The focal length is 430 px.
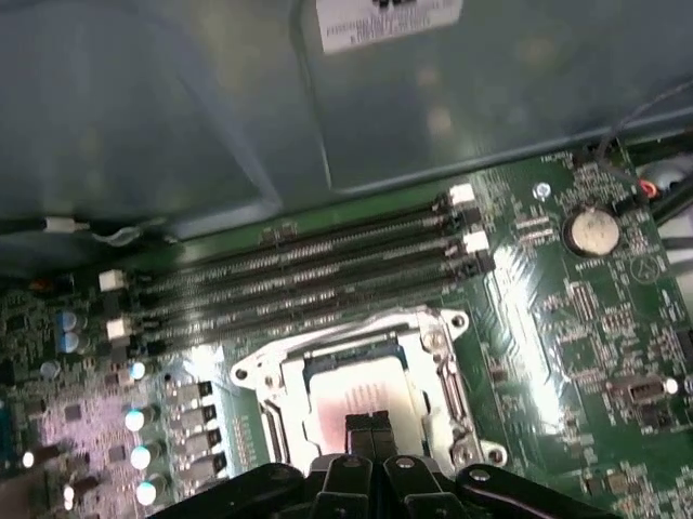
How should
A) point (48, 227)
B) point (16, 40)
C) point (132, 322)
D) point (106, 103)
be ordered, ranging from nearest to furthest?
1. point (16, 40)
2. point (106, 103)
3. point (48, 227)
4. point (132, 322)

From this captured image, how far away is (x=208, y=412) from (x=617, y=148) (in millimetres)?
208

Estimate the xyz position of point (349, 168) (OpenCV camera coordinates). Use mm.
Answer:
(2, -36, 161)

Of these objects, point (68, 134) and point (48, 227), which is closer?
point (68, 134)

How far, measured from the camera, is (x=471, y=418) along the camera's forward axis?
0.172 meters

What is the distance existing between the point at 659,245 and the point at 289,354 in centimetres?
16.7

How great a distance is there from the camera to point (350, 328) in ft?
0.593

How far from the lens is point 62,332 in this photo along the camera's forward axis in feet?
0.615

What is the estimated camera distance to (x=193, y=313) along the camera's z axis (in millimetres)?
186

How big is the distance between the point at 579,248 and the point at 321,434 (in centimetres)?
13.2

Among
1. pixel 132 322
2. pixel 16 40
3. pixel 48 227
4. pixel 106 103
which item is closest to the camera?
pixel 16 40

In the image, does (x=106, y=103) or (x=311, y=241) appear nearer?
(x=106, y=103)

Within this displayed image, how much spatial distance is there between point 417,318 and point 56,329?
0.519 feet

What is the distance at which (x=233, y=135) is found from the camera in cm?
12.0

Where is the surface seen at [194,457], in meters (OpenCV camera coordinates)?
(-0.062, 0.080, 0.176)

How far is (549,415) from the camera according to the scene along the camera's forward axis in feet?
0.576

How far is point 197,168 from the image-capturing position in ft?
0.446

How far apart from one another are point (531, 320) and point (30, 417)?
0.715 ft

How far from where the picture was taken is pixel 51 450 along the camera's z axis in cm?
17.7

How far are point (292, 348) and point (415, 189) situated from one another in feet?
0.287

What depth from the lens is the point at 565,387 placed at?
177 millimetres

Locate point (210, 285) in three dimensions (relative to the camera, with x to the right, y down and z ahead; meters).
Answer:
(-0.058, 0.010, 0.187)

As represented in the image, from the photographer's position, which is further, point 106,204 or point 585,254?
point 585,254
